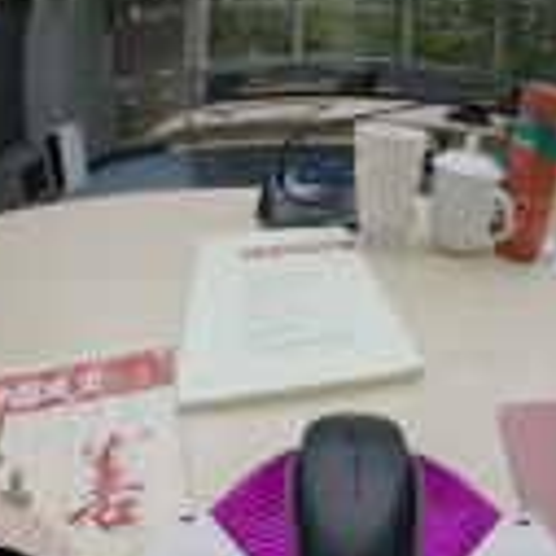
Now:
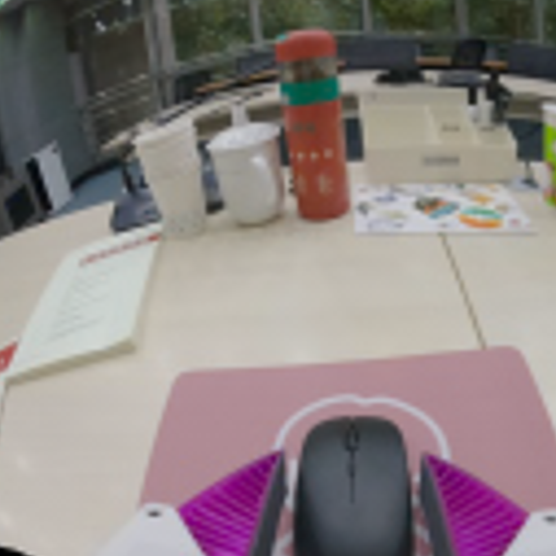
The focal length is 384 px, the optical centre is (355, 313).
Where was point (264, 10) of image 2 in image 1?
[303, 23]
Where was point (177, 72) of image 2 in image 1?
[207, 71]
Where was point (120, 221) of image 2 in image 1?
[274, 216]
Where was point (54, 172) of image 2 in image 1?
[74, 151]
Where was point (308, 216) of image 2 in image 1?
[509, 256]
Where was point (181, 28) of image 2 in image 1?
[214, 28]
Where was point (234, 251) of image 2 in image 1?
[459, 280]
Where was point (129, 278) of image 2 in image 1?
[352, 288]
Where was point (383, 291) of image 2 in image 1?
out of view
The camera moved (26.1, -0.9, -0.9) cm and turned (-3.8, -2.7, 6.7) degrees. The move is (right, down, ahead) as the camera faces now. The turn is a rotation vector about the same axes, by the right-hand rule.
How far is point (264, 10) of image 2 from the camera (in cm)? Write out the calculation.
In image 1: (303, 23)
Lens distortion: too large to triangulate
Depth by eye ≈ 358.0 cm
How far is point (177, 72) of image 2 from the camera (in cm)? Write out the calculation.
In image 1: (207, 71)
Lens distortion: too large to triangulate
Depth by eye ≈ 386.5 cm
